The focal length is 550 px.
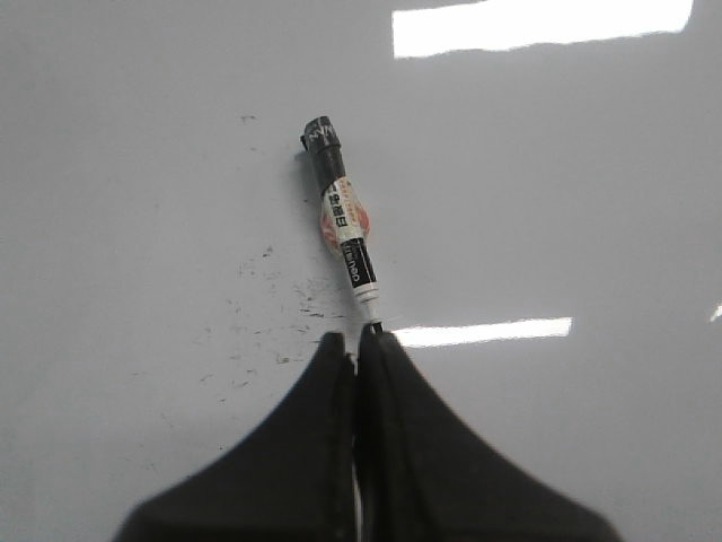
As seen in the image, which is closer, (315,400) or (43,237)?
(315,400)

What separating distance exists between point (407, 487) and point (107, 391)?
30.9cm

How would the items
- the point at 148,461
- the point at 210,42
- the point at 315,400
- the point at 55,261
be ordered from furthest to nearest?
the point at 210,42
the point at 55,261
the point at 148,461
the point at 315,400

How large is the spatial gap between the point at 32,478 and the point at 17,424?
0.105 ft

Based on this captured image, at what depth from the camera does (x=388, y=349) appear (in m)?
0.112

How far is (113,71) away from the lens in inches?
14.64

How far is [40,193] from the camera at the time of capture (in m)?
0.353

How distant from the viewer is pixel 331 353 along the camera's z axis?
11.4cm

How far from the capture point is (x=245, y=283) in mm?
344

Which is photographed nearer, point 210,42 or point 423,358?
point 423,358

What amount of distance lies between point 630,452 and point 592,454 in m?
0.022

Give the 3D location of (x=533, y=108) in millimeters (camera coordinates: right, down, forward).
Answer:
(115, -92, 373)

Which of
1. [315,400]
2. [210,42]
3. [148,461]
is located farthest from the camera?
[210,42]

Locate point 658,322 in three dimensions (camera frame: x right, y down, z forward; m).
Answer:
(0.182, 0.047, 0.342)

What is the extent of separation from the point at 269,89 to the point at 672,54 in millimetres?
277

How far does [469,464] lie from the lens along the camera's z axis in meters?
0.072

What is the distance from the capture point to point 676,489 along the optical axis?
1.051ft

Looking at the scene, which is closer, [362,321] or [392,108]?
[362,321]

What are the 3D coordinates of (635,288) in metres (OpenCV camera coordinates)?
(0.171, 0.027, 0.347)

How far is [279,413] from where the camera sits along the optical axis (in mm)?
87

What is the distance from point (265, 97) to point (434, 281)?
0.166m

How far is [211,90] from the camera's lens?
1.218 feet

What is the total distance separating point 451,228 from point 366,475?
264mm
